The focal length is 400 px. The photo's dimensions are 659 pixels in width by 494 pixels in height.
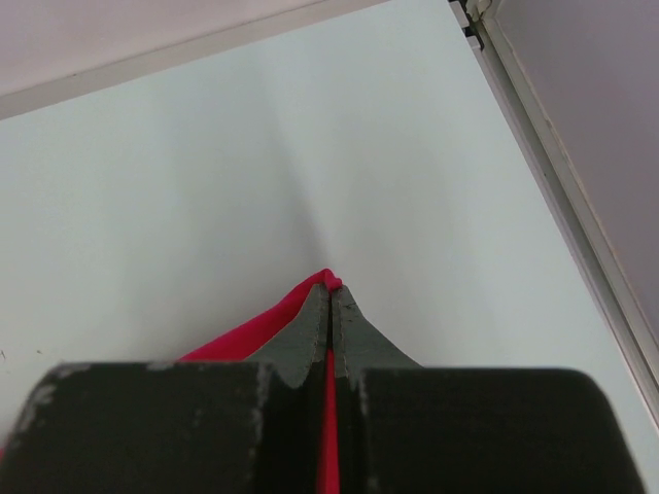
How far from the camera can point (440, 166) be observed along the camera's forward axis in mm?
231

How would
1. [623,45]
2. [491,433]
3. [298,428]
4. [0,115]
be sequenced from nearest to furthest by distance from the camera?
[491,433] → [298,428] → [623,45] → [0,115]

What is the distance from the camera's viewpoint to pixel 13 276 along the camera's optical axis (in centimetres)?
21.9

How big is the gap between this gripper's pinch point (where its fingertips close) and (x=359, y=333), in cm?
5.4

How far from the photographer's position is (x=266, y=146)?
0.234 meters

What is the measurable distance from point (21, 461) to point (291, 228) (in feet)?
0.638

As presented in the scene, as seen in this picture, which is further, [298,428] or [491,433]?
[298,428]

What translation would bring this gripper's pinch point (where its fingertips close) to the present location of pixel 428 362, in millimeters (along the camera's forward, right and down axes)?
(56, 50, 41)

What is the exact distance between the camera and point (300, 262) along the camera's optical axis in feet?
0.716

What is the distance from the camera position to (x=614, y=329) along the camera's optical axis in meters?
0.256

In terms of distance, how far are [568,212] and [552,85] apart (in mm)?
87

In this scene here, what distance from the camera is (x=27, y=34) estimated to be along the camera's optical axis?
0.234 metres

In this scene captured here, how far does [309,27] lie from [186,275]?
0.171m

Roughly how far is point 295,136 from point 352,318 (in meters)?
0.156

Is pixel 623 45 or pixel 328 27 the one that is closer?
pixel 623 45

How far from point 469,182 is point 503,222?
2.9 centimetres

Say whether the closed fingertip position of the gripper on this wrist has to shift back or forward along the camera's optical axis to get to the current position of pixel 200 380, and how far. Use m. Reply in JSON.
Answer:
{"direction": "back", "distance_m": 0.116}

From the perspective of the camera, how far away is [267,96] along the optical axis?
242mm

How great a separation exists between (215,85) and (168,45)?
6.1 cm

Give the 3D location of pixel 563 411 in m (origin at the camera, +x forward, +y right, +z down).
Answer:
(0.032, 0.018, 0.013)

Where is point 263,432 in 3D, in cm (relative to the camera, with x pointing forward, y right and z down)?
(3.5, -0.6, 1.6)

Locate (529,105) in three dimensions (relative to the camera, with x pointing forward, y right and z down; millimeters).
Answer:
(289, 141, -105)

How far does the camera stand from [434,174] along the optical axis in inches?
9.03

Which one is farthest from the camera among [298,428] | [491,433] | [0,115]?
[0,115]

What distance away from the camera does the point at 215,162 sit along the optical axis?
0.763ft

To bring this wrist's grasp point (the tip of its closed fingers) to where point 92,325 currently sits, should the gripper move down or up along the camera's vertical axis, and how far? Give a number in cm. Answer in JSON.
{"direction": "down", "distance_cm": 2.3}

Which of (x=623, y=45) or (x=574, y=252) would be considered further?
(x=574, y=252)
